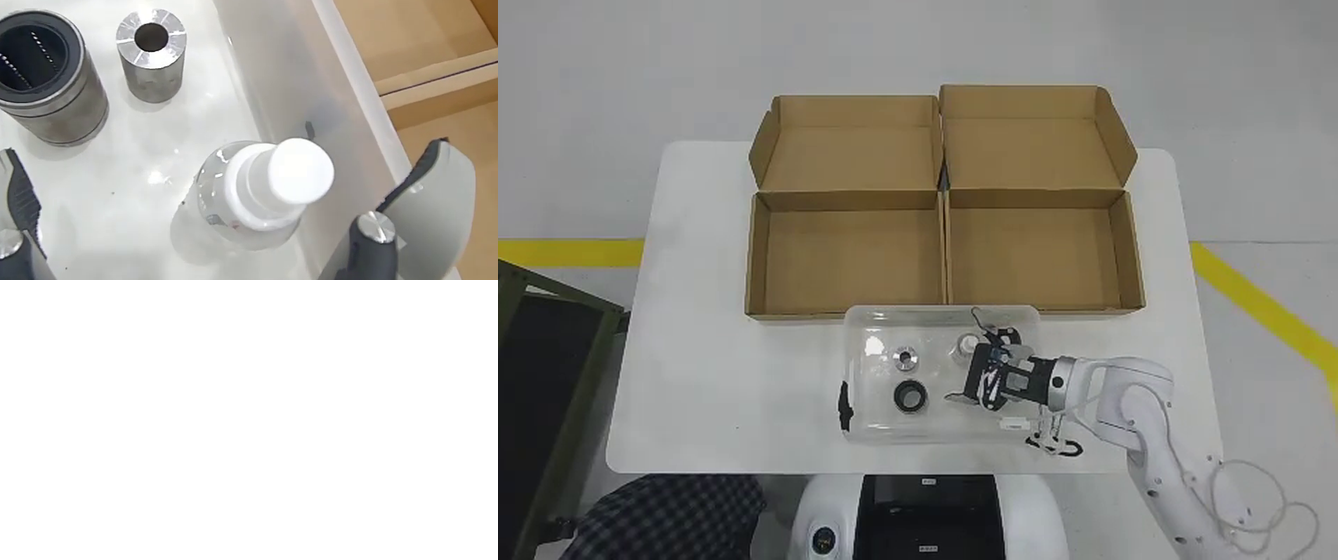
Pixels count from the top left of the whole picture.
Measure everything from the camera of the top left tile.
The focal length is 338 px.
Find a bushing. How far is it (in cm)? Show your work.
Position in the image: (152, 55)
Edge pixels: (122, 61), (185, 51)
Apparent span = sqrt((185 - 122)**2 + (61 - 51)**2) = 64 px
True span ~ 3.4 cm
Depth = focal length * true span / apparent span = 338 * 3.4 / 64 = 18.0 cm
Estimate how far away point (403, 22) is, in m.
0.258
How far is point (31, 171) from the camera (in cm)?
20.3
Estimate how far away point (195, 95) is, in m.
0.226
